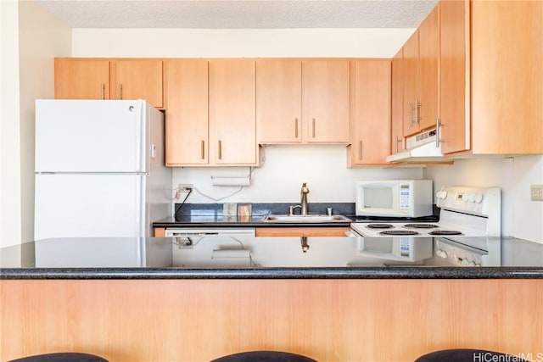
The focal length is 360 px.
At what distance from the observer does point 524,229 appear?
68.3 inches

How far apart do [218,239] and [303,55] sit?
215cm

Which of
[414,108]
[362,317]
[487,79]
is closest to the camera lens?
[362,317]

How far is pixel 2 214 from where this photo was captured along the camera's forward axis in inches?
97.0

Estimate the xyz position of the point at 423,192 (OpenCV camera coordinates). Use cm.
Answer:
(121, 9, 283)

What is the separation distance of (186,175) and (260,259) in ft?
7.36

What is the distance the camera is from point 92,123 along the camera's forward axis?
2426 millimetres

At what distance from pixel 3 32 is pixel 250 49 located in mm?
1776

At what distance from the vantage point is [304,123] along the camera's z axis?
289 cm

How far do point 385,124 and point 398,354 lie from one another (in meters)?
2.08

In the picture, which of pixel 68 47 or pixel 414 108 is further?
pixel 68 47

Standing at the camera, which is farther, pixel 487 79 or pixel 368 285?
pixel 487 79

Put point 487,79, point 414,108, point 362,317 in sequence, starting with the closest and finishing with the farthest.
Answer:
point 362,317 < point 487,79 < point 414,108

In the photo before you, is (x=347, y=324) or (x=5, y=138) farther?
(x=5, y=138)

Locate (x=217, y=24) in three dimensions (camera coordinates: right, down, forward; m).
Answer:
(-0.45, -1.32, 3.00)

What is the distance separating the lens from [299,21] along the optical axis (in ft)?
9.70

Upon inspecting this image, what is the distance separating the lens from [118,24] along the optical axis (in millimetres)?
3020

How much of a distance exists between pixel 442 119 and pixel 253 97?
1.48 m

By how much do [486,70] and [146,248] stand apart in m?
1.61

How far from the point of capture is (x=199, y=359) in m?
1.14

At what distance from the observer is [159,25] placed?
303 centimetres

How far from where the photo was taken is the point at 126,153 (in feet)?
7.97

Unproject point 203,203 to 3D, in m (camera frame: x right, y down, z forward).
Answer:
(-0.61, 0.20, 3.18)
